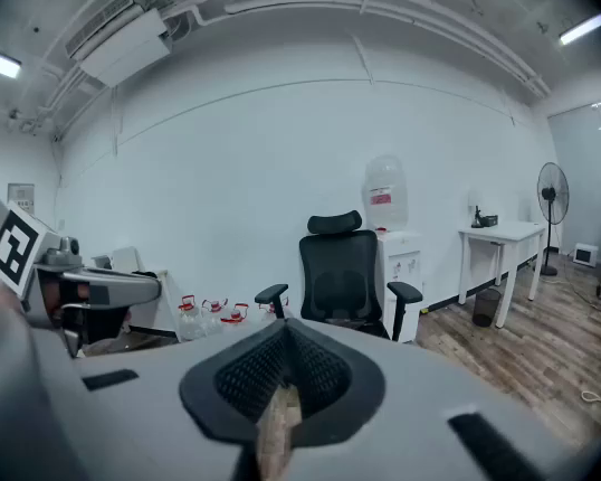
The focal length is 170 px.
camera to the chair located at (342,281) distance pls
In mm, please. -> 1040
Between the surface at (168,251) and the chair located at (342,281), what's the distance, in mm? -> 1433
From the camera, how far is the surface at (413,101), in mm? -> 1124
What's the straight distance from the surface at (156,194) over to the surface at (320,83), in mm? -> 1683
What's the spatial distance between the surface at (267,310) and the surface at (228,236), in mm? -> 622
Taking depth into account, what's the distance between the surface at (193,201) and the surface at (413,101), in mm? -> 2133
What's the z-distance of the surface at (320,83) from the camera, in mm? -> 1080
